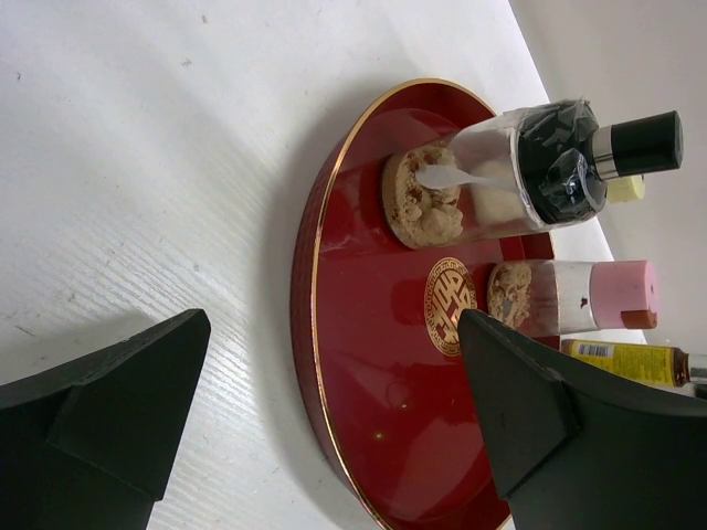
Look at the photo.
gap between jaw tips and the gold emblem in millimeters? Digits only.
178
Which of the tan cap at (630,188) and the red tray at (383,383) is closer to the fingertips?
red tray
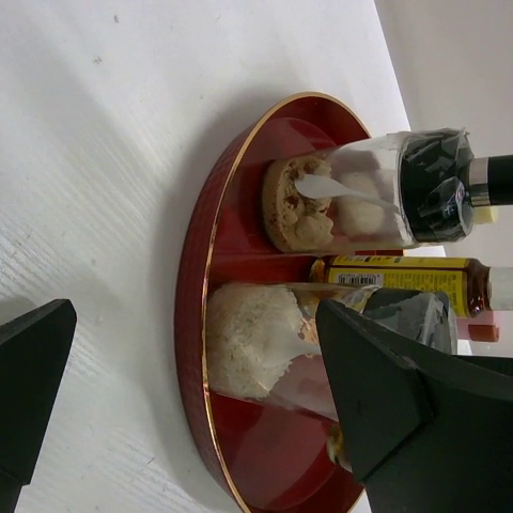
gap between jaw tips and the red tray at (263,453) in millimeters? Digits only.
159
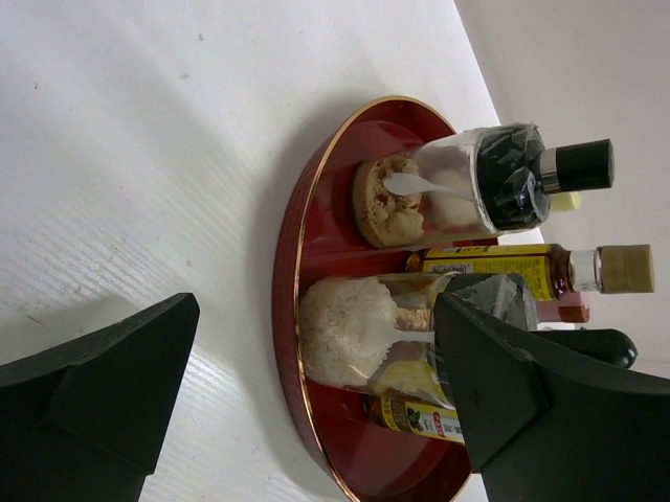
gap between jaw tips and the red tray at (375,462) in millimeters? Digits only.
178
